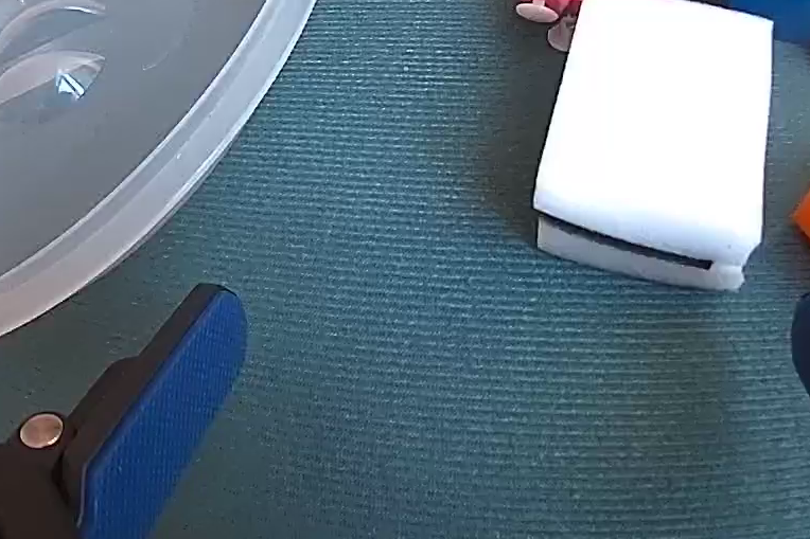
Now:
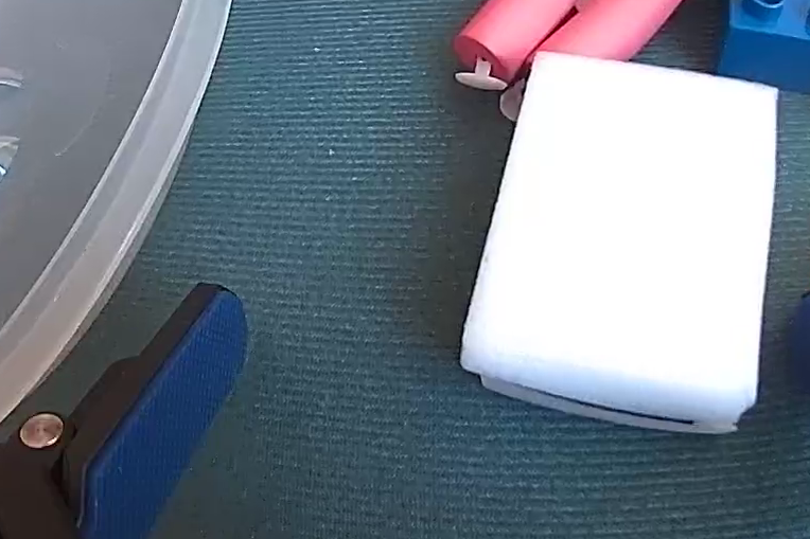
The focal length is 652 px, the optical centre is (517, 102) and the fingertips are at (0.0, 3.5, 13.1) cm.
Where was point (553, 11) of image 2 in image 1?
out of view
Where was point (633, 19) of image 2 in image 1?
out of view
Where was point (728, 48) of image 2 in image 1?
out of view
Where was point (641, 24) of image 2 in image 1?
out of view
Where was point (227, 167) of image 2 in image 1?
[310, 79]
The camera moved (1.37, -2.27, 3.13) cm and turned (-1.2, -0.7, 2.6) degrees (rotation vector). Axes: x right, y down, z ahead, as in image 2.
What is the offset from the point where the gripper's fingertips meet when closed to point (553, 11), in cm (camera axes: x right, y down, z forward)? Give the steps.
Match in image 1: out of view, so can't triangulate
Estimated depth ≈ 14.0 cm
Right of the camera = (x − centre x) × depth ÷ focal length = (553 − 517) × 14.0 ÷ 652 = 0.8 cm
Down from the camera = (y − centre y) × depth ÷ focal length = (11 − 102) × 14.0 ÷ 652 = -2.0 cm
From the fingertips = (right, down, depth) − fingertips = (0.8, -2.0, 14.0) − (0.0, 3.5, 13.1) = (0.8, -5.5, 0.9) cm
Would closing now pinch that exact spot? no
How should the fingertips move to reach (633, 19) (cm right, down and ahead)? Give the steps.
Match in image 1: out of view, so can't triangulate
Estimated depth ≈ 13.9 cm
Right of the camera = (x − centre x) × depth ÷ focal length = (633 − 517) × 13.9 ÷ 652 = 2.5 cm
Down from the camera = (y − centre y) × depth ÷ focal length = (19 − 102) × 13.9 ÷ 652 = -1.8 cm
From the fingertips = (right, down, depth) − fingertips = (2.5, -1.8, 13.9) − (0.0, 3.5, 13.1) = (2.5, -5.3, 0.8) cm
Would closing now pinch that exact spot? no
